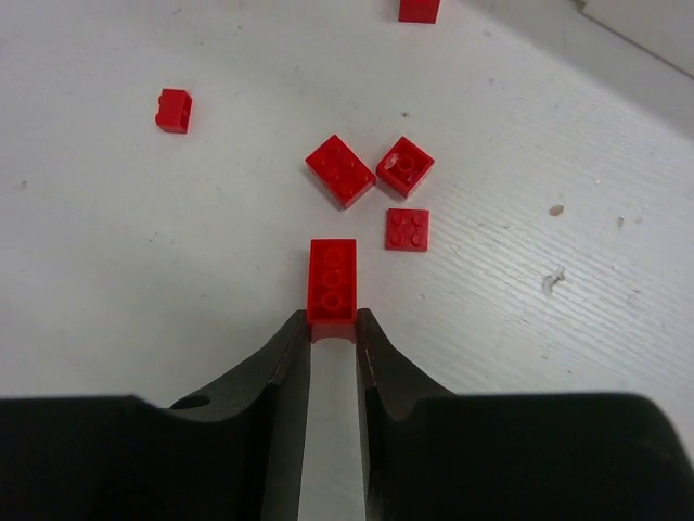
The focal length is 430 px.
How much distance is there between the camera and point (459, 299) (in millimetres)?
164

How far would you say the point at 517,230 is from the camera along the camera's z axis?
0.17 metres

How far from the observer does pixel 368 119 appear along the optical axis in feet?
0.57

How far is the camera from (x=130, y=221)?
17.5cm

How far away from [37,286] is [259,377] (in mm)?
141

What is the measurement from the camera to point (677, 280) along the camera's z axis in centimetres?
16.0

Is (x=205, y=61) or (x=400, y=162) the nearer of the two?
(x=400, y=162)

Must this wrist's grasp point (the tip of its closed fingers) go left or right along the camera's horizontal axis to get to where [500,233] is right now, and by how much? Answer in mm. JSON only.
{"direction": "right", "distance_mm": 64}

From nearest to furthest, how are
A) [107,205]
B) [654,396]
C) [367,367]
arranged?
[367,367] < [654,396] < [107,205]

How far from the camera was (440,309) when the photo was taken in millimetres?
164

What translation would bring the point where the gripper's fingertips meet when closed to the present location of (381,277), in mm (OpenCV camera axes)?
(18, -14, 17)

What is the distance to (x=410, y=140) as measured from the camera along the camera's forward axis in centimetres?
17.2

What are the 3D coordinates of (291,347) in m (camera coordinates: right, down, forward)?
(-0.014, 0.021, 0.106)

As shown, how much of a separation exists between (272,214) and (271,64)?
2.54 inches

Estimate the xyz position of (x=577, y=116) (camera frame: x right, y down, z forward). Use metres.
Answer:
(0.091, -0.058, 0.169)

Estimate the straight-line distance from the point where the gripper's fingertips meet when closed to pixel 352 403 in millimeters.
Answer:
36

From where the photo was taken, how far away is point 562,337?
6.29 inches

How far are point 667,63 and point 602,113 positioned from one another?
33 mm

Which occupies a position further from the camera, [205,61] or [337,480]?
[205,61]

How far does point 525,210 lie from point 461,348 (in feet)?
0.20

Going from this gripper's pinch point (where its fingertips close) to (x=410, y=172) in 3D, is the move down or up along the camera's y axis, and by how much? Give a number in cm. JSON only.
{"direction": "up", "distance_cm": 5.4}

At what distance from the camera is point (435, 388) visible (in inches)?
3.18

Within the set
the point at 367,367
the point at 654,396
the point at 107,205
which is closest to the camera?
the point at 367,367

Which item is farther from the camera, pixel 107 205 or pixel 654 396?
pixel 107 205

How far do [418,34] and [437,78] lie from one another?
0.070ft

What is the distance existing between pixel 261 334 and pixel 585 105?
15.7 centimetres

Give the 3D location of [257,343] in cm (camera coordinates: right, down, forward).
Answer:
(-3.5, 3.1, 16.6)
